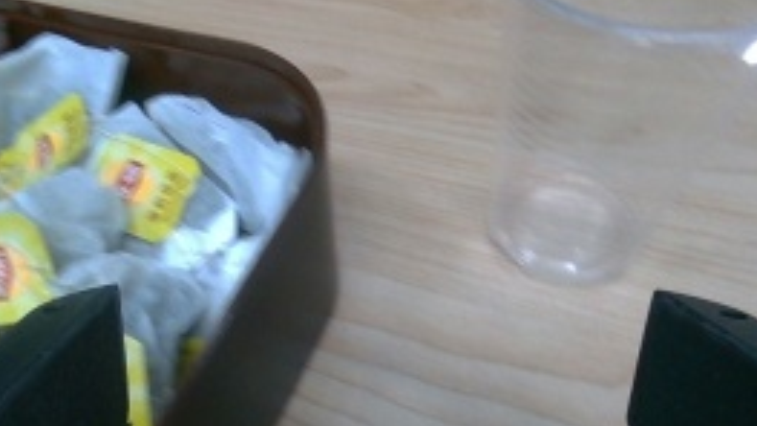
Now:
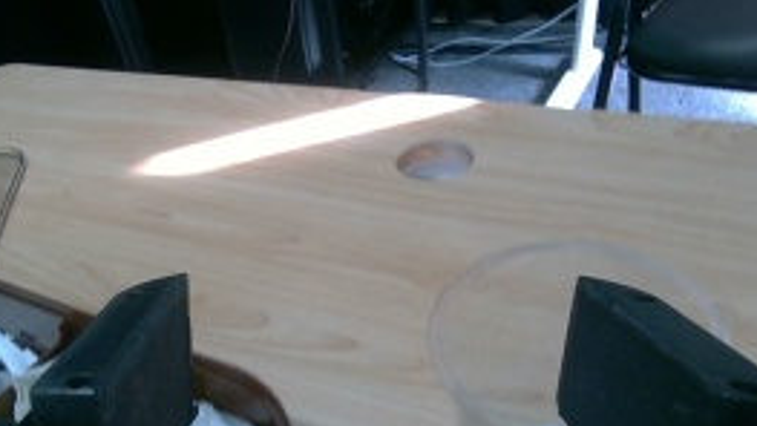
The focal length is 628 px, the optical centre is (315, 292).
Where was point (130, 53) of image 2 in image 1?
out of view
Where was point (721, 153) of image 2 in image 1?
out of view
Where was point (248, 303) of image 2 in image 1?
hidden
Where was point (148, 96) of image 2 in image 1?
out of view
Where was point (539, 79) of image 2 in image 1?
out of view
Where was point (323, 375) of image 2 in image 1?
hidden
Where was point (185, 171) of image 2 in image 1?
out of view
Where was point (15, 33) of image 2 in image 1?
out of view
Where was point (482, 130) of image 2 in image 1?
out of view
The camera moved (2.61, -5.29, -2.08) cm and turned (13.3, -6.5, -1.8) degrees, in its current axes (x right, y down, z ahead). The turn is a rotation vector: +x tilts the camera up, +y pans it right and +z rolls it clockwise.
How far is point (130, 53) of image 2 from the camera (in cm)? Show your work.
In image 1: out of view, so can't triangulate
Depth by eye ≈ 154.2 cm
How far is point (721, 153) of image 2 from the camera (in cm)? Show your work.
In image 1: out of view, so can't triangulate
Depth by eye ≈ 35.8 cm
